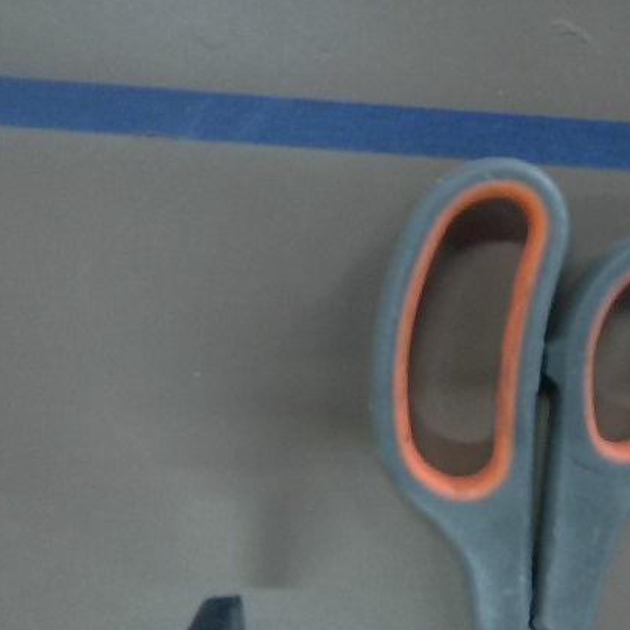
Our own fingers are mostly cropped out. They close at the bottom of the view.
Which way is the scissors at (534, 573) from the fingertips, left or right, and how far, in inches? 0.6 inches to the right
